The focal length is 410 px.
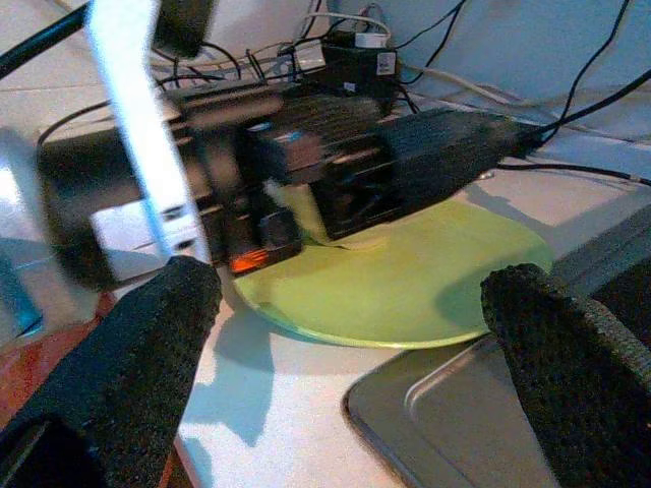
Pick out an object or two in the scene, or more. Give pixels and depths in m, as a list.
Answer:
- green plate (407, 280): 0.279 m

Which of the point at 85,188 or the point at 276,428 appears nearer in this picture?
the point at 85,188

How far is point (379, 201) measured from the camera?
12.7 centimetres

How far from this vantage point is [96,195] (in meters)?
0.10

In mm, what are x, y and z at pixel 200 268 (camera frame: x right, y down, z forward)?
(-28, 7, 93)

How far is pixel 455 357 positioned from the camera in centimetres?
21.8

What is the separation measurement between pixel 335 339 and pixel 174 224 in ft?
0.42

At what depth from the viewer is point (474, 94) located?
584mm

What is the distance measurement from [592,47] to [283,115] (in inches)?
18.79

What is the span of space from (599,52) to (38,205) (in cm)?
53.9

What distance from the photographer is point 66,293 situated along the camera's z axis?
0.345ft

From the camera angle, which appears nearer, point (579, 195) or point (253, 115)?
point (253, 115)

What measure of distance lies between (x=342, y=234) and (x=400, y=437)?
0.10 metres

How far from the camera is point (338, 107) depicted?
0.13 m

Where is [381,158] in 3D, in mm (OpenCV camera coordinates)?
(17, -24, 122)

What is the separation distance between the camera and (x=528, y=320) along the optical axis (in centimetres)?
8.3

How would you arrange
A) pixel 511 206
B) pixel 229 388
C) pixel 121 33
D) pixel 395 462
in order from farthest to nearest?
pixel 511 206 > pixel 229 388 > pixel 395 462 > pixel 121 33

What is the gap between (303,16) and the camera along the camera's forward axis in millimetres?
766
